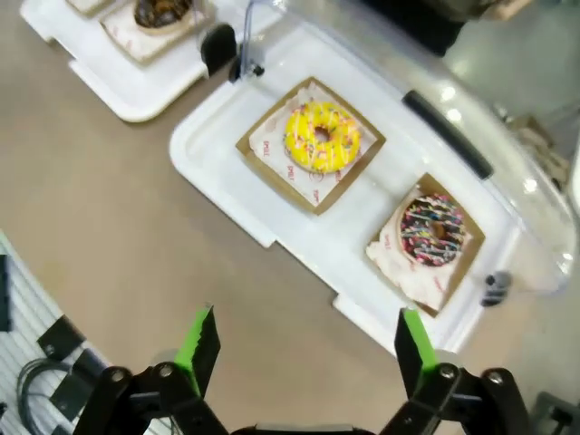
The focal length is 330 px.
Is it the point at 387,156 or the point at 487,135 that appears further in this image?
the point at 387,156

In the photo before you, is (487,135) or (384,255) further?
(384,255)

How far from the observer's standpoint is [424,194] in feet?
1.318

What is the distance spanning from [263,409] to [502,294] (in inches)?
13.29

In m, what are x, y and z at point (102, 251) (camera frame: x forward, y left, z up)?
(0.361, 0.238, -0.033)

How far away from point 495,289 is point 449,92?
268 millimetres

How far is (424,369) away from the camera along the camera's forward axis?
0.092m

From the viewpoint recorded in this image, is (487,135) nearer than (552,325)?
Yes

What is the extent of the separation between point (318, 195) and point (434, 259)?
0.166m

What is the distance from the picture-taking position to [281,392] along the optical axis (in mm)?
368

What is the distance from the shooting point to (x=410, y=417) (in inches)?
2.73

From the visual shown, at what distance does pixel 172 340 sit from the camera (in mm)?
359

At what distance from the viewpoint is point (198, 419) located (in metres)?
0.071

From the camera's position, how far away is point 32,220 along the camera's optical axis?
0.347 m

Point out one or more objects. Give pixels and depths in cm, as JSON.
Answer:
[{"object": "yellow donut", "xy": [322, 136], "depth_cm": 39.7}, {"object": "sprinkled chocolate donut", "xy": [432, 229], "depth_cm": 38.5}]

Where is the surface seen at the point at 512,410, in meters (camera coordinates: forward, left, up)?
(0.066, -0.060, -0.051)

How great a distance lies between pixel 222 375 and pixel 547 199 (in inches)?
16.54

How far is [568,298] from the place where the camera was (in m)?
0.451
